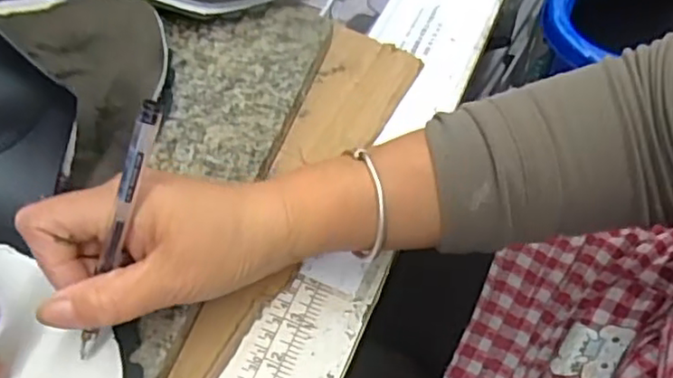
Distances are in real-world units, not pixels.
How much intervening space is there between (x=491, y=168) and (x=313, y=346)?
0.14m

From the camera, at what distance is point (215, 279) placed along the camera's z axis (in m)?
0.31

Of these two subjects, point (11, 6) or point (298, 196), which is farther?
point (11, 6)

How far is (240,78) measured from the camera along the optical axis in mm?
433

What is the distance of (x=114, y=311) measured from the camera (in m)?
0.28

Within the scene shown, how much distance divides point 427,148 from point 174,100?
17.8cm

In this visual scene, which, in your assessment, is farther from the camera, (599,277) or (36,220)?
(599,277)

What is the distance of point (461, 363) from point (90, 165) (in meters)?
0.27

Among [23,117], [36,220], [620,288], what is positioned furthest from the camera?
[620,288]

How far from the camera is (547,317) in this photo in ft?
1.48

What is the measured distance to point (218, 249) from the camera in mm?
306

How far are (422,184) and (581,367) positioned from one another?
0.540 feet

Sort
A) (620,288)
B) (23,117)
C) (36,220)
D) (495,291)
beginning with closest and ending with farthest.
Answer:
(36,220)
(23,117)
(620,288)
(495,291)

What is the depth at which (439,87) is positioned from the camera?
0.47 metres

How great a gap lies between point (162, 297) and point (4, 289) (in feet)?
0.30

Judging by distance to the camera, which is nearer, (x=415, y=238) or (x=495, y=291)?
(x=415, y=238)

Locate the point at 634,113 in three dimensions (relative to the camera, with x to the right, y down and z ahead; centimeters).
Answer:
(15.9, -4.0, 34.1)

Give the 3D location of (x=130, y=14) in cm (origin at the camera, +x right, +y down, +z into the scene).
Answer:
(-13.4, -11.4, 42.4)

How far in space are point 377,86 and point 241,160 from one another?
123mm

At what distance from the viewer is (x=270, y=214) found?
319mm

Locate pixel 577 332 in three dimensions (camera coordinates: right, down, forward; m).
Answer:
(0.154, 0.092, 0.408)

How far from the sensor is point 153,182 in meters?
0.30

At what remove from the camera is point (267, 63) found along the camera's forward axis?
0.44 m
